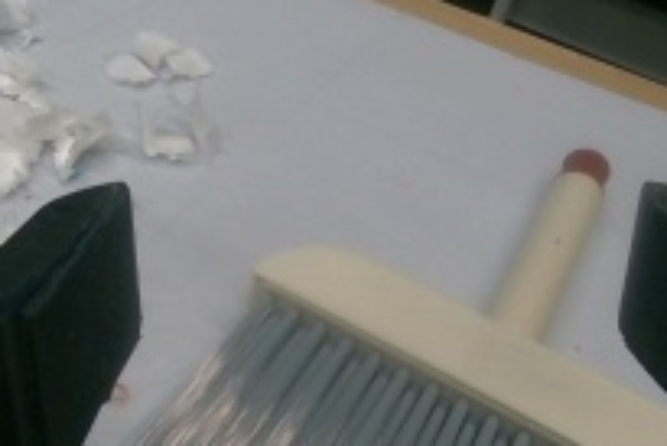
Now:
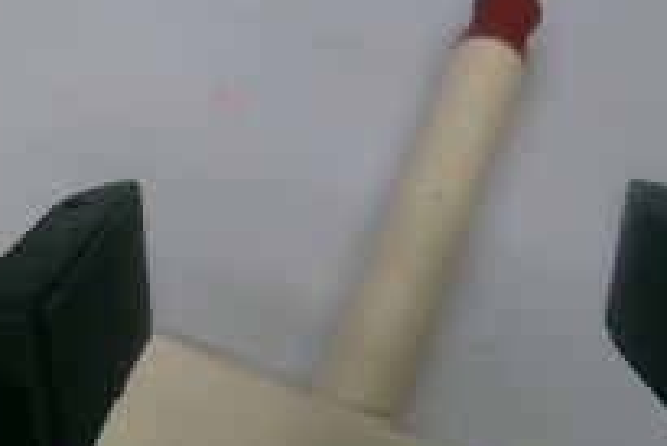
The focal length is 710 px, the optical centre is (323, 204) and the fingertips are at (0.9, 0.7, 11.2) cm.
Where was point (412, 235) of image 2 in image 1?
[544, 258]
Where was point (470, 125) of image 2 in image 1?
[572, 216]
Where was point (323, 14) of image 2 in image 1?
[461, 149]
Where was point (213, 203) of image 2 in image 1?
[395, 232]
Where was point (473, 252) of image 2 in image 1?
[574, 284]
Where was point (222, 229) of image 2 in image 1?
[404, 246]
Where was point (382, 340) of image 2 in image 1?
[529, 304]
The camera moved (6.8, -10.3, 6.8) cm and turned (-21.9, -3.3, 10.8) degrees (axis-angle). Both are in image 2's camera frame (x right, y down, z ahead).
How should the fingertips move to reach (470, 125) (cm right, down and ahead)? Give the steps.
In image 1: (572, 216)
Lens distortion: small
Without the rotation = (572, 216) rotated by (21.9, 3.3, -10.8) degrees = (613, -128)
Disparity in y = -128 − 125 = -253 px
Pixels from centre = -128 − 204 = -332 px
Depth = (focal length × move down − pixels from centre × move ahead) / disparity = (710 × (-10.3) − (-332) × 6.8) / (-253) = (-7313 − (-2257.6)) / (-253) = -5055.4 / (-253) = 20.0 cm
Right of the camera = (x − centre x) × depth / focal length = (470 − 323) × 20.0 / 710 = 4.1 cm
Down from the camera = (y − centre y) × depth / focal length = (125 − 204) × 20.0 / 710 = -2.2 cm
Offset = (right, down, depth) − fingertips = (4.1, -2.2, 20.0) − (0.9, 0.7, 11.2) = (3.2, -2.9, 8.8) cm
Between the fingers? no
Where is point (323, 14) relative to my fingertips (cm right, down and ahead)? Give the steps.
In image 1: (461, 149)
Lens distortion: small
Without the rotation = (461, 149) rotated by (21.9, 3.3, -10.8) degrees = (481, -183)
Disparity in y = -183 − 14 = -197 px
Pixels from centre = -183 − 204 = -387 px
Depth = (focal length × move down − pixels from centre × move ahead) / disparity = (710 × (-10.3) − (-387) × 6.8) / (-197) = (-7313 − (-2631.6)) / (-197) = -4681.4 / (-197) = 23.8 cm
Right of the camera = (x − centre x) × depth / focal length = (323 − 323) × 23.8 / 710 = 0.0 cm
Down from the camera = (y − centre y) × depth / focal length = (14 − 204) × 23.8 / 710 = -6.4 cm
Offset = (right, down, depth) − fingertips = (0.0, -6.4, 23.8) − (0.9, 0.7, 11.2) = (-0.9, -7.1, 12.6) cm
Between the fingers? no
